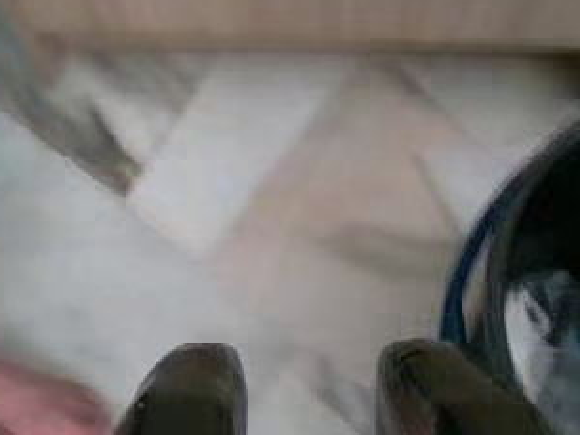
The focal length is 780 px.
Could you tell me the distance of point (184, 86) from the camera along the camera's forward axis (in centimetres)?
83.4

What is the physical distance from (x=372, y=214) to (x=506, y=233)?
0.335 m

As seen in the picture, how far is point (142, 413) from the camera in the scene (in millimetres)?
74

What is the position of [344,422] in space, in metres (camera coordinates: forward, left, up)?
(0.692, -0.049, -0.186)

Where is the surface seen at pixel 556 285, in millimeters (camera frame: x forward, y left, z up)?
(683, -230, -60)

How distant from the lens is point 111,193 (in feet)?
2.579

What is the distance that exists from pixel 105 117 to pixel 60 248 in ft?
0.495

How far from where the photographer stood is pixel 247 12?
28.27 inches

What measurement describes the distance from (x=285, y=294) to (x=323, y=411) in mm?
118

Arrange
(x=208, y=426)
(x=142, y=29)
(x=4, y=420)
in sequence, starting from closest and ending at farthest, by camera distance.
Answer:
(x=208, y=426) → (x=4, y=420) → (x=142, y=29)

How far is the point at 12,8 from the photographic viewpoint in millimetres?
725

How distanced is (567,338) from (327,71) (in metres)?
0.371

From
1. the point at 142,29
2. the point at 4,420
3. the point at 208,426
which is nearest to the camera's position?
the point at 208,426

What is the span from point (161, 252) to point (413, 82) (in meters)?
0.321

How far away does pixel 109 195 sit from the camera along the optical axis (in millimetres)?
786

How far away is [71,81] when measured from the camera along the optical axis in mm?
840

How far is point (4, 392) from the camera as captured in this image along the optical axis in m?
0.635

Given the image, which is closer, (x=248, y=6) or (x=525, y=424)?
(x=525, y=424)

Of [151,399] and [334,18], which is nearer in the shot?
[151,399]

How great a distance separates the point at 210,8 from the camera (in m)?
0.716

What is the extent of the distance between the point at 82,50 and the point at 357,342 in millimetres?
431

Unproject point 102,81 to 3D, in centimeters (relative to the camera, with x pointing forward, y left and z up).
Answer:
(83.7, 20.0, 14.3)

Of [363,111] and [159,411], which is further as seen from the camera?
[363,111]
